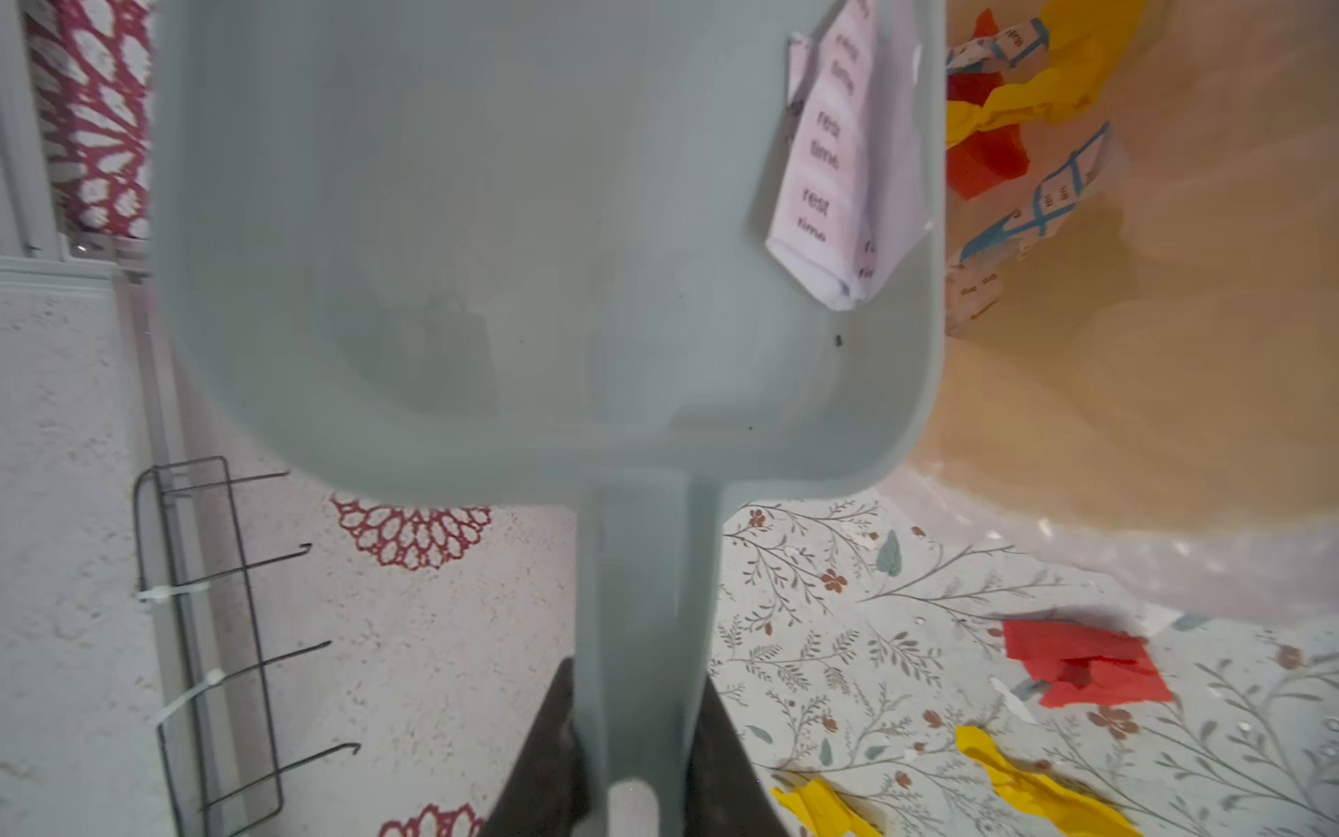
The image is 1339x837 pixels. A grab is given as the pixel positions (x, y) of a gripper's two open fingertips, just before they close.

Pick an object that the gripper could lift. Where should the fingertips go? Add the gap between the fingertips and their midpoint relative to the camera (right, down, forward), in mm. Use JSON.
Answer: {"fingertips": [[985, 639], [1202, 688]], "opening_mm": 90, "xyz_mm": [267, 135, 277]}

